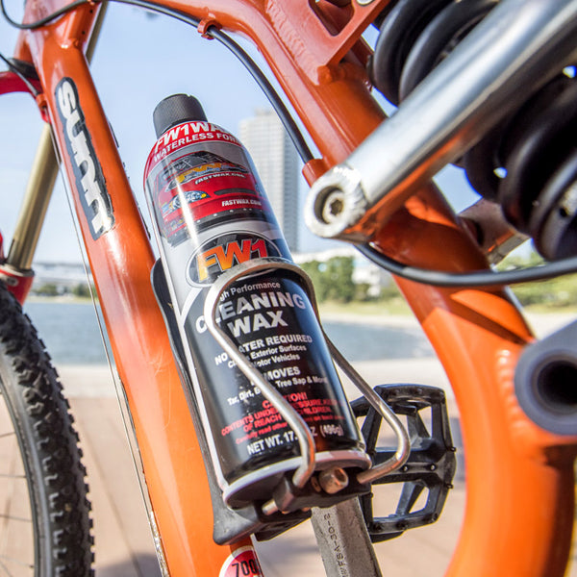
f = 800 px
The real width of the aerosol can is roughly 7 cm.
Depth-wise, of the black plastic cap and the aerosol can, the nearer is the aerosol can.
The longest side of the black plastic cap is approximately 3 cm.
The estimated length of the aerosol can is 23 cm.
